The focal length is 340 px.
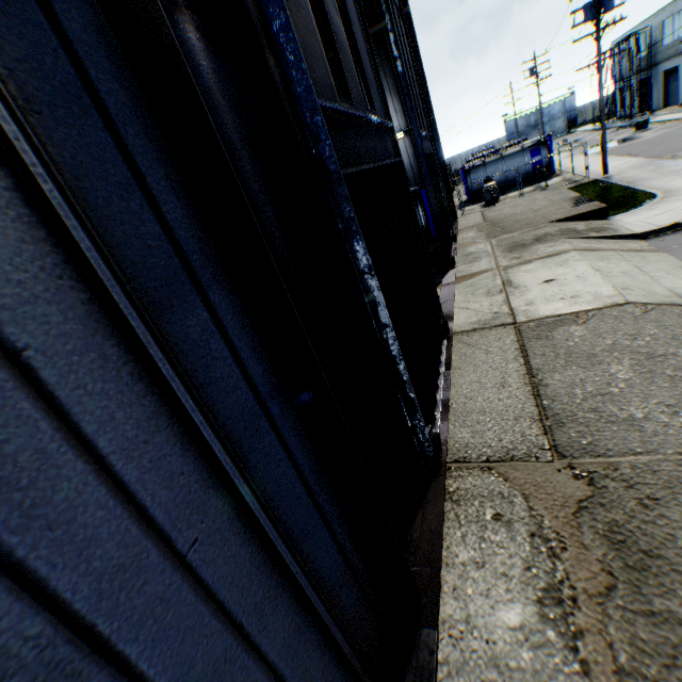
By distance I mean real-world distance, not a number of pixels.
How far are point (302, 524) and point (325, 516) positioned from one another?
0.33 meters

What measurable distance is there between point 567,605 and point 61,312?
465 cm

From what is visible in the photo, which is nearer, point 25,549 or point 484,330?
point 25,549

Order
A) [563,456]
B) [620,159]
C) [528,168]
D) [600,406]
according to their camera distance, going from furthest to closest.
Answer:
1. [528,168]
2. [620,159]
3. [600,406]
4. [563,456]

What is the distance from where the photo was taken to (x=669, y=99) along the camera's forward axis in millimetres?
40062

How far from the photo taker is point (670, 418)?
4.63 metres

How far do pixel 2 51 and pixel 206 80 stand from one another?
7.22 ft

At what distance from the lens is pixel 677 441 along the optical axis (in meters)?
4.32

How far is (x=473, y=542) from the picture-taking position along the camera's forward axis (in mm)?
4109

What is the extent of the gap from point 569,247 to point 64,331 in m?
13.6

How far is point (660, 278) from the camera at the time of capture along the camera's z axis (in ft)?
27.7

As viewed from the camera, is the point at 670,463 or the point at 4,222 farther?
the point at 670,463

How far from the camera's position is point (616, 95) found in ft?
171

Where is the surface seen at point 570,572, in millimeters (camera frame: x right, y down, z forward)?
(2365, 2387, 3512)

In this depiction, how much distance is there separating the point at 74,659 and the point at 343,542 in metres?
2.02

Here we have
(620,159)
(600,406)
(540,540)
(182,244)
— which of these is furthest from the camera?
(620,159)

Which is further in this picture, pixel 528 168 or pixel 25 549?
pixel 528 168

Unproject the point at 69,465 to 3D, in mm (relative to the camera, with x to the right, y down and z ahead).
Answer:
(-979, 448, 1231)

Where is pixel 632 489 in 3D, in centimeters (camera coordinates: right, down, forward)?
(342, 175, 400)

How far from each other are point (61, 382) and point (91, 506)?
1.56 ft

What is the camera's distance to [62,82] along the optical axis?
1.45 metres

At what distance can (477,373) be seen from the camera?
277 inches

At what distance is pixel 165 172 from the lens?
186 centimetres
